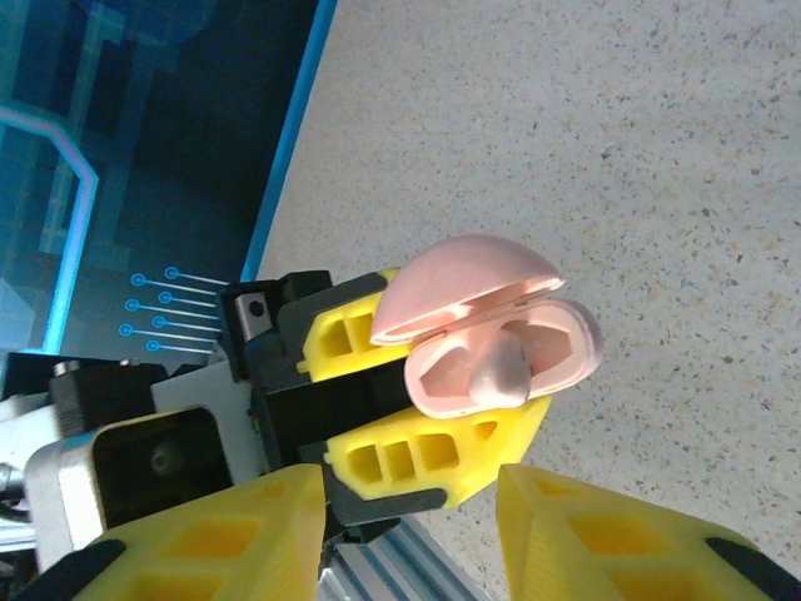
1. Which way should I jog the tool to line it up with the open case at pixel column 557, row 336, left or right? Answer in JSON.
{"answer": "right"}
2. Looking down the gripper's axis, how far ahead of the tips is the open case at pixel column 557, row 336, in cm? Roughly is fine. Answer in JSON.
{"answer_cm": 3}
